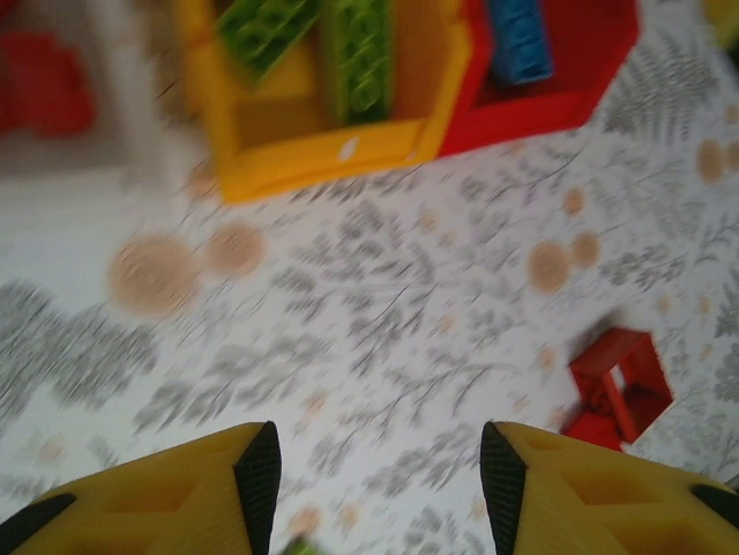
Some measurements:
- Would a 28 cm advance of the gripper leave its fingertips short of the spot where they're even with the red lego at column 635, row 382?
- no
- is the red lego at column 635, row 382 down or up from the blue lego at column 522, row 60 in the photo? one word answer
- down
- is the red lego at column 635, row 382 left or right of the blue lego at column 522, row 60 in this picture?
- right
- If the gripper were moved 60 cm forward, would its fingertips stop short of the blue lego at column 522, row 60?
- no
